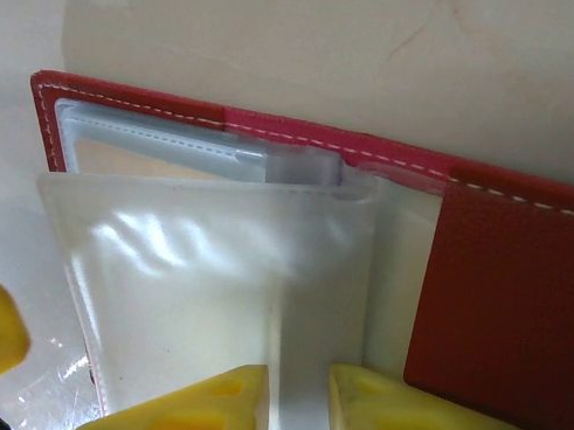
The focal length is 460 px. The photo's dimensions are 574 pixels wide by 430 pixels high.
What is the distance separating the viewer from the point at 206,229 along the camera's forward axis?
0.088 m

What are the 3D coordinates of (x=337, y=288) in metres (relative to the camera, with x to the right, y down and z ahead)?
(0.009, 0.013, 0.083)

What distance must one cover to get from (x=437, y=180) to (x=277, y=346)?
46mm

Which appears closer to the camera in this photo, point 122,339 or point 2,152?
point 122,339

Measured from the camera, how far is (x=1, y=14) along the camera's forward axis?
118 mm

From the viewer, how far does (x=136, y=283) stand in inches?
4.05

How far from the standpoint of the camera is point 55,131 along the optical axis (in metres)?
0.120

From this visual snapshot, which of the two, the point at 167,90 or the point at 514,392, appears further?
the point at 167,90

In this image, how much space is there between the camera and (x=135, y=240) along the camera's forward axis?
0.097m

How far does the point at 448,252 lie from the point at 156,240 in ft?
0.187

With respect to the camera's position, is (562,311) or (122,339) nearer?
(562,311)

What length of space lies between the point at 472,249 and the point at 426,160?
0.049 ft

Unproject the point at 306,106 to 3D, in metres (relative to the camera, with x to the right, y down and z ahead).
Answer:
(0.003, -0.018, 0.078)

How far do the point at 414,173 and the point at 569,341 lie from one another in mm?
33

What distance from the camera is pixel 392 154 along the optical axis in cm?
7.1

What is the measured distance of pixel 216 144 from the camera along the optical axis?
0.088 metres

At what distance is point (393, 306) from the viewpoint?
0.270 feet
